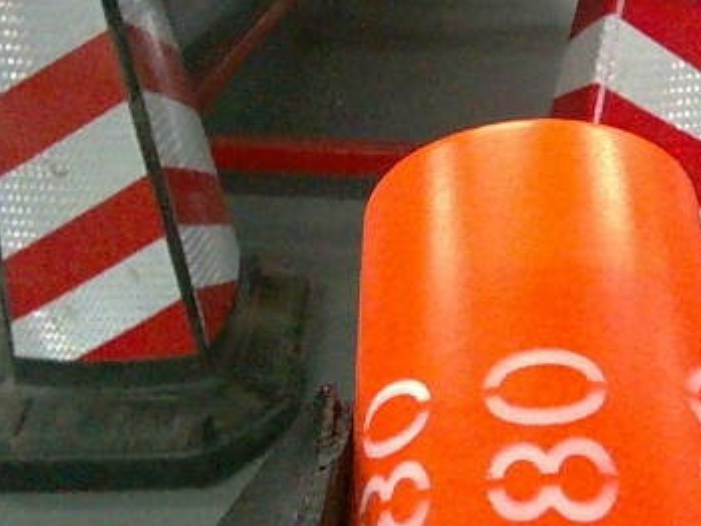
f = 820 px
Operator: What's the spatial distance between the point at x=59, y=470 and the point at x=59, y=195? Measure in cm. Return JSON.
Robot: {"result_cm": 26.3}
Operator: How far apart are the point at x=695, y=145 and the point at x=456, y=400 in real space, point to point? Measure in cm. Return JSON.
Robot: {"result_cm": 73.2}
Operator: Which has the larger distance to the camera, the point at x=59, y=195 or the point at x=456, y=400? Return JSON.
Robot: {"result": "point at x=59, y=195"}
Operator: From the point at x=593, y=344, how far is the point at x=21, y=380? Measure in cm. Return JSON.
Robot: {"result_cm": 87.3}
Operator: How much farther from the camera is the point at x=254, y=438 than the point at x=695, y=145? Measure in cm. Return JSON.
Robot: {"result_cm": 11.2}
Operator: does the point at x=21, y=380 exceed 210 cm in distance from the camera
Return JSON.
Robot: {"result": false}
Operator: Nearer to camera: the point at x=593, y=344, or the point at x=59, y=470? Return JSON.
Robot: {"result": "point at x=593, y=344"}
